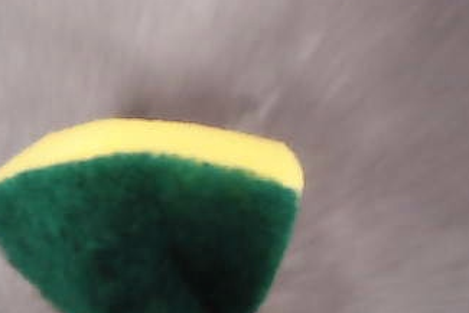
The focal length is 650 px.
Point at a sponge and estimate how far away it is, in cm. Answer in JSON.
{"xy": [149, 228], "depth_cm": 12.9}
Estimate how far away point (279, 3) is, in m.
0.183
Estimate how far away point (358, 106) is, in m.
0.182
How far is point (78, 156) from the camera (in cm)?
13.7
